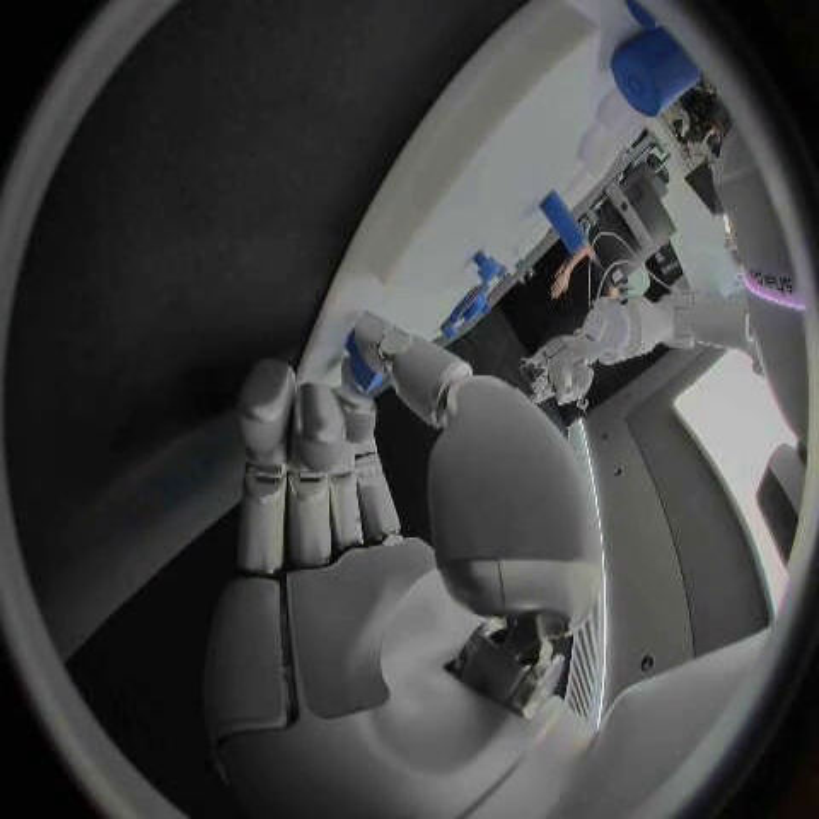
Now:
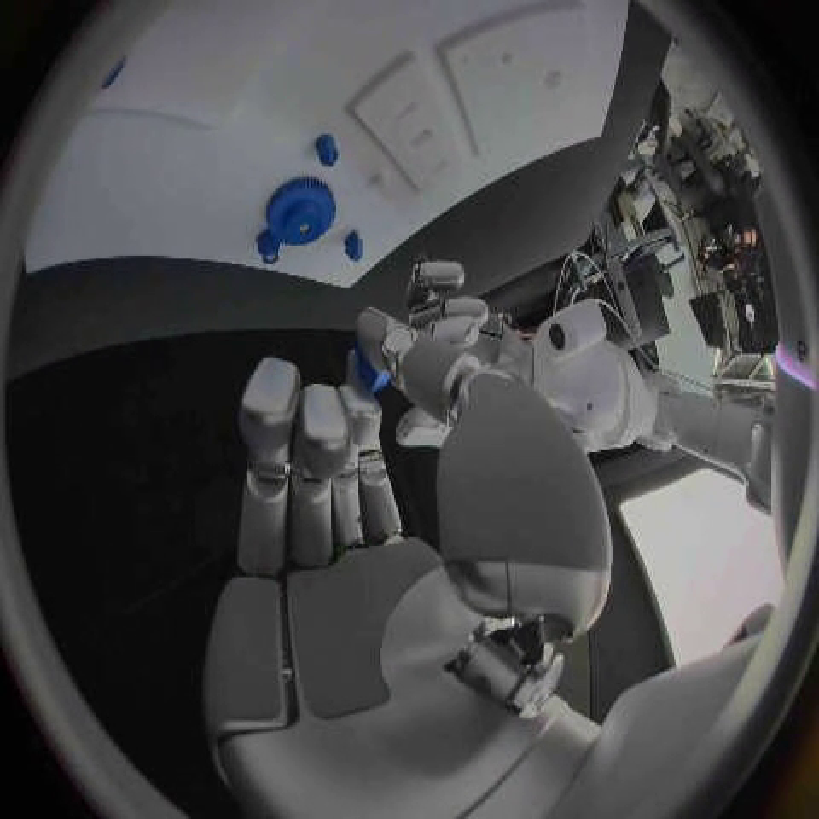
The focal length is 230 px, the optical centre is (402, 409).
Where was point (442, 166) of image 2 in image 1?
[535, 242]
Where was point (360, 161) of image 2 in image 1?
[503, 262]
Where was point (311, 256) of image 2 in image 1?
hidden
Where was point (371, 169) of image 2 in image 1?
[504, 263]
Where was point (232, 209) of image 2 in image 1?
[440, 316]
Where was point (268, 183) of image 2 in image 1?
[463, 295]
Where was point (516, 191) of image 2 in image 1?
hidden
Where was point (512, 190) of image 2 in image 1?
hidden
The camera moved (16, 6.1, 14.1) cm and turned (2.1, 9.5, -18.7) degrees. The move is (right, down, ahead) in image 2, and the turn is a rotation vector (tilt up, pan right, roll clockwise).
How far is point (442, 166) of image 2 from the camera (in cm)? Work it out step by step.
In image 1: (535, 242)
Lens distortion: too large to triangulate
Depth ≈ 16.8 cm
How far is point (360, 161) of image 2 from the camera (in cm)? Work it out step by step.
In image 1: (503, 262)
Lens distortion: too large to triangulate
Depth ≈ 14.4 cm
